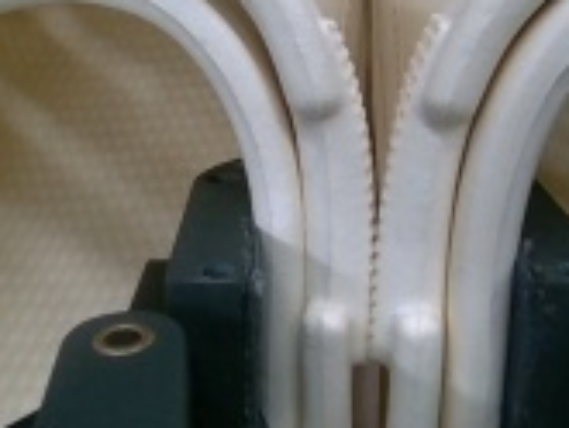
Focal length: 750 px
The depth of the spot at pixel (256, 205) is 9 centimeters.
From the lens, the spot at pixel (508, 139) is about 8 centimeters away.
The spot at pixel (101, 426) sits 6 centimeters from the camera.
